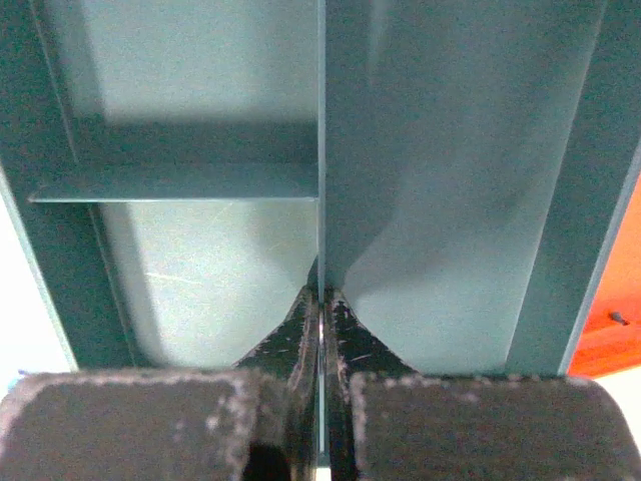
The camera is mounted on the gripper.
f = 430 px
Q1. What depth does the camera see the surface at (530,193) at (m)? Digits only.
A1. 0.146

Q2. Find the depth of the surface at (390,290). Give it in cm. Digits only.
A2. 16.1

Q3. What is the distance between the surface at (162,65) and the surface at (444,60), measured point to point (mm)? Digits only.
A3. 86

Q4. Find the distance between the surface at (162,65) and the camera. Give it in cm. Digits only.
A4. 13.3

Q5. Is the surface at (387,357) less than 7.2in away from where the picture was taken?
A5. yes

